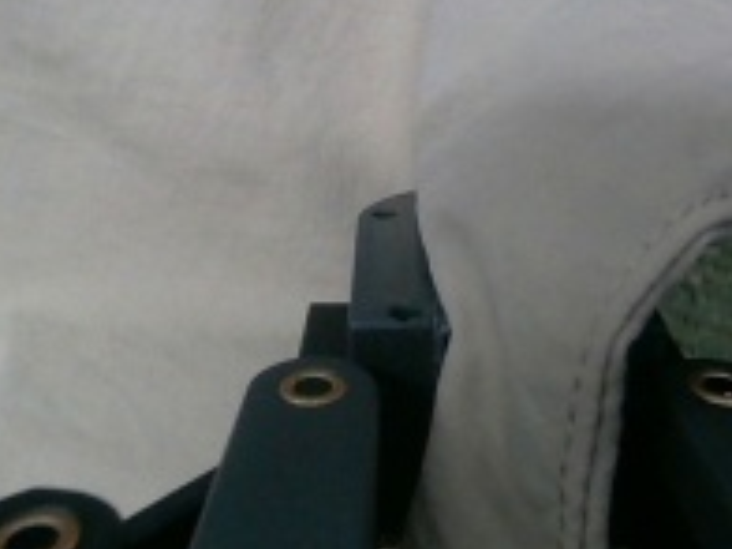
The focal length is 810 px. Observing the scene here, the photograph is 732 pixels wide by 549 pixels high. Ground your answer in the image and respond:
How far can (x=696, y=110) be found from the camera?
6.8cm

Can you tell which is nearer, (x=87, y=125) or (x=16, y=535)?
(x=16, y=535)

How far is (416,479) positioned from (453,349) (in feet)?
0.044

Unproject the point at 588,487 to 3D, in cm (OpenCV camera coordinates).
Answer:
(1.9, 1.8, 6.8)

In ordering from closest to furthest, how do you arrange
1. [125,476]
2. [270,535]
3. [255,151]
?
[270,535] → [125,476] → [255,151]

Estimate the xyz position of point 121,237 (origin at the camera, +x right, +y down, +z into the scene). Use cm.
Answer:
(-4.0, -0.6, 13.6)

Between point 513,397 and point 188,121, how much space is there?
8.7 centimetres

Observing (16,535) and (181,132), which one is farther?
(181,132)

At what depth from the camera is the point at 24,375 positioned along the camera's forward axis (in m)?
0.125

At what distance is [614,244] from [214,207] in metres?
0.085

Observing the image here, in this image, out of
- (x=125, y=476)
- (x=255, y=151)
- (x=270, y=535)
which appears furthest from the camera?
(x=255, y=151)

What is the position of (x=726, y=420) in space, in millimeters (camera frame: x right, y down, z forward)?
(29, 12, 66)

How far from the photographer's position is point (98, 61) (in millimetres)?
136

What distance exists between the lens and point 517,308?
7.0 centimetres

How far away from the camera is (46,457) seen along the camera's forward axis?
0.387 feet

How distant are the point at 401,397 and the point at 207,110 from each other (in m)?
0.076

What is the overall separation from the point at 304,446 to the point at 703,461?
0.030 meters

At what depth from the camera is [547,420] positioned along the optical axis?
6.8 cm

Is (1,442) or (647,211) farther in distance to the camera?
(1,442)

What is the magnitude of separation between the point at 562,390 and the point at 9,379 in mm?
91

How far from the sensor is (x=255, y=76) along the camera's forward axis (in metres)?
0.132

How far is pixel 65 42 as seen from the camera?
5.35 inches

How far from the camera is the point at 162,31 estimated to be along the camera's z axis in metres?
0.133
